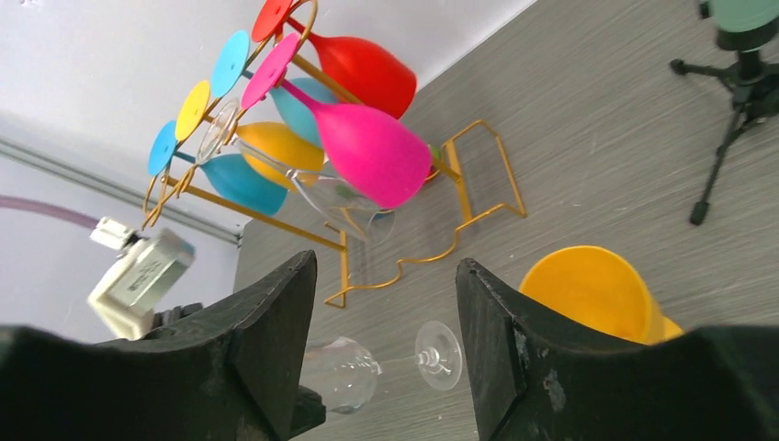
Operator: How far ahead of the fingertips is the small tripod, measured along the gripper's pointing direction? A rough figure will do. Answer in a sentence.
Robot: For the fingertips to be even with the small tripod, the arm must advance 0.21 metres.
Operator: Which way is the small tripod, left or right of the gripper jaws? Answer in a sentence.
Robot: To grasp the small tripod, the jaws have to slide right.
